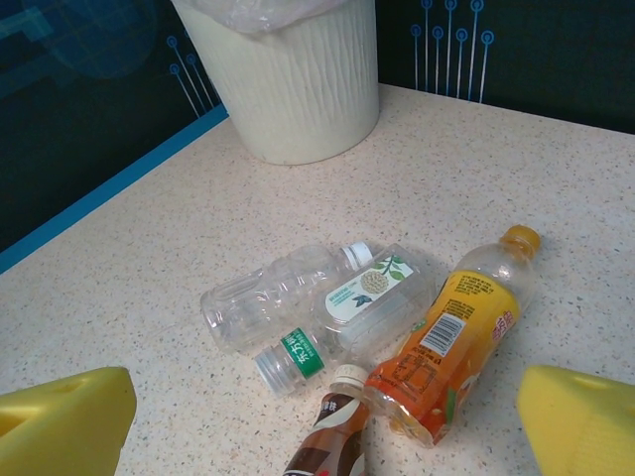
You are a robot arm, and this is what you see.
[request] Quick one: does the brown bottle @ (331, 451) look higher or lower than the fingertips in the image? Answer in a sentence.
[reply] In the image, the brown bottle @ (331, 451) appears lower than the fingertips.
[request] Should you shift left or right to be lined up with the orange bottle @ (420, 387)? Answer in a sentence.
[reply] Compared with the jaws, the orange bottle @ (420, 387) is off to the right.
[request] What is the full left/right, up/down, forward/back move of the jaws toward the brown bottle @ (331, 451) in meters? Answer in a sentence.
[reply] In gripper coordinates, the offset from the fingertips to the brown bottle @ (331, 451) is 0.007 metres to the right, 0.163 metres down and 0.098 metres forward.
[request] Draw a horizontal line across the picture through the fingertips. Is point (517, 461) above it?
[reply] No.
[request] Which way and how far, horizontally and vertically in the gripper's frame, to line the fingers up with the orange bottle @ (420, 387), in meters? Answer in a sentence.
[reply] It's 0.064 metres to the right and 0.125 metres down in the gripper's frame.
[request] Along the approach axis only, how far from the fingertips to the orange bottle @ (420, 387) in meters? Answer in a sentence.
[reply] The gripper's remaining advance to be level with the orange bottle @ (420, 387) is 0.117 metres.
